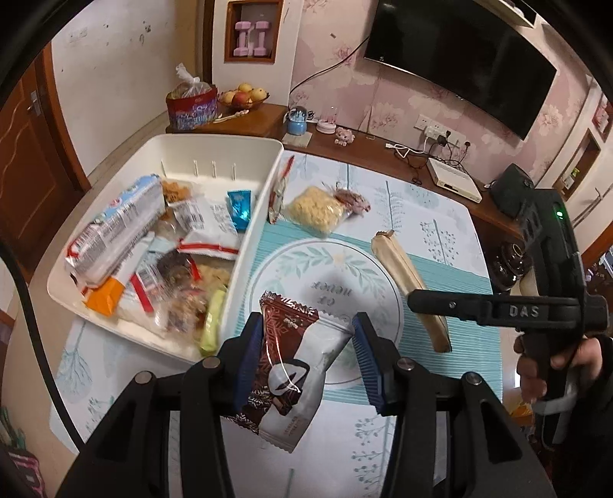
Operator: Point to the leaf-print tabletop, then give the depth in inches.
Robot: (440, 214), 16.7 inches
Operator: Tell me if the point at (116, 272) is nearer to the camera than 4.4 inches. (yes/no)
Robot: No.
